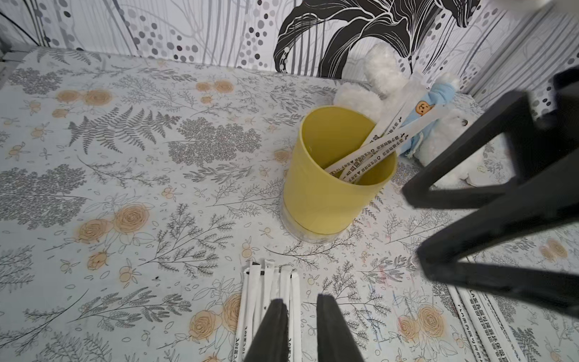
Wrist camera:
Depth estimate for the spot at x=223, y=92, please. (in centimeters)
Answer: About 49.9 cm.
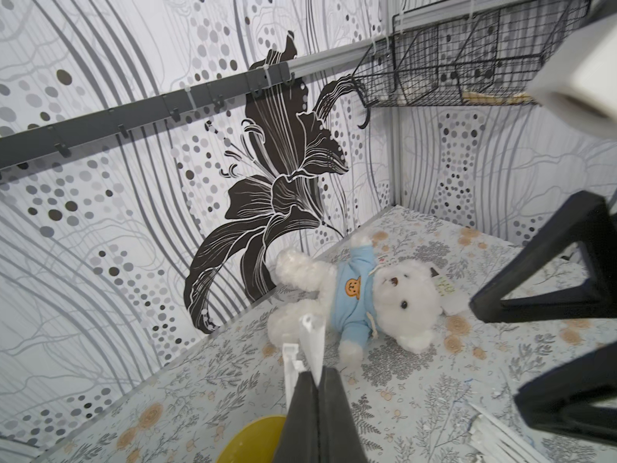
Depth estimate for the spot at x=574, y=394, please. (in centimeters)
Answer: About 8.9 cm.
